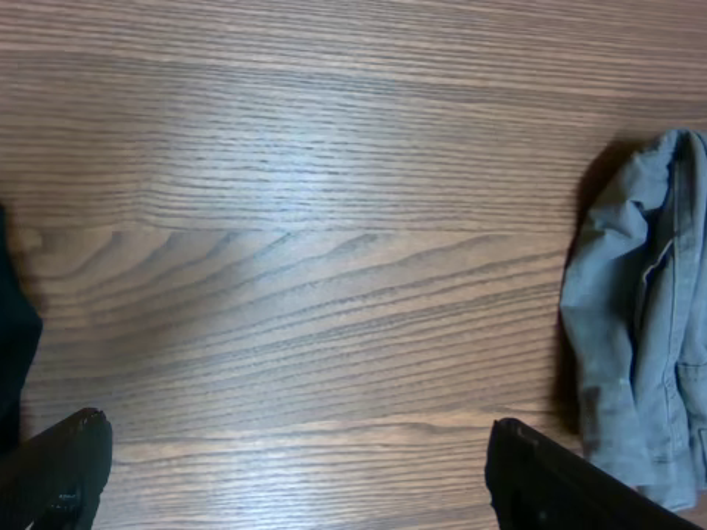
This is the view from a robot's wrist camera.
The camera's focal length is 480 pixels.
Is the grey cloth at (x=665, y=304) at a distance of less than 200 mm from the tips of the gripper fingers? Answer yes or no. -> No
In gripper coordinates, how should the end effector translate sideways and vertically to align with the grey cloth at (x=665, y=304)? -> 228 mm to the right, then 80 mm down
